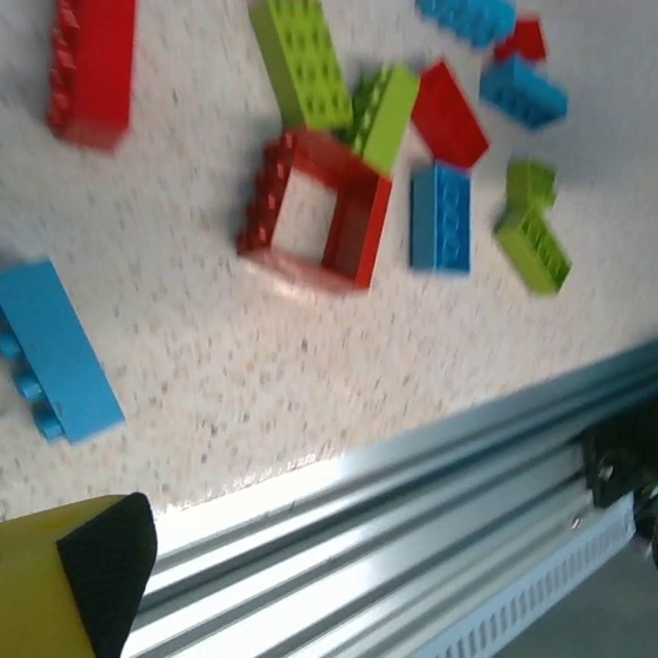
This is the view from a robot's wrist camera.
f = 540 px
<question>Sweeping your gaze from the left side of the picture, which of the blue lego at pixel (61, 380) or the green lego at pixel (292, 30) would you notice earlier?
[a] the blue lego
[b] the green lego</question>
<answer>a</answer>
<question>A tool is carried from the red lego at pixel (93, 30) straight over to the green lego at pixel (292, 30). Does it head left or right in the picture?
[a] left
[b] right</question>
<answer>b</answer>
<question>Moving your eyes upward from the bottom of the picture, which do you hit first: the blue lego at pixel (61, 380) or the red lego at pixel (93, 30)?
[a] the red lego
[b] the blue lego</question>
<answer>b</answer>
